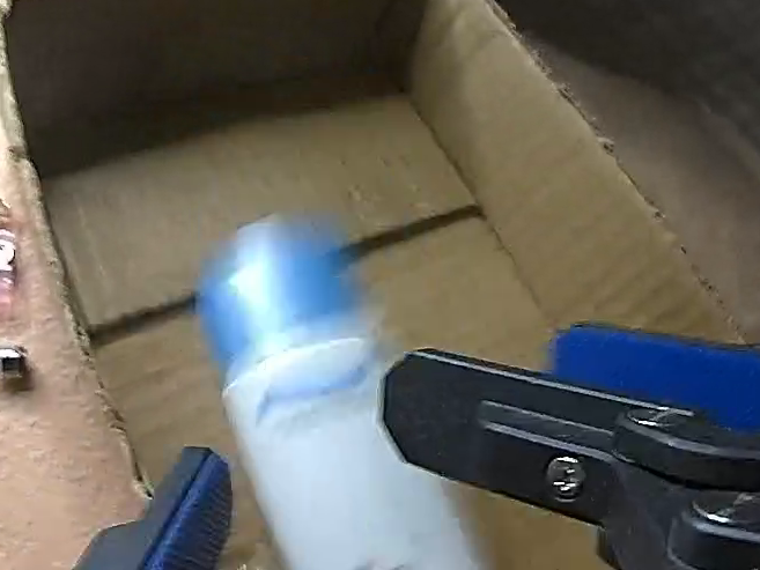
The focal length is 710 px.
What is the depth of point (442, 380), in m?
0.104
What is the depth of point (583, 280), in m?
0.247
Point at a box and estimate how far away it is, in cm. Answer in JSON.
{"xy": [181, 100], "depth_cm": 24.4}
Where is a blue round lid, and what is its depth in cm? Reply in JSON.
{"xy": [278, 278], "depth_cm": 18.4}
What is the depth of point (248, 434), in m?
0.173
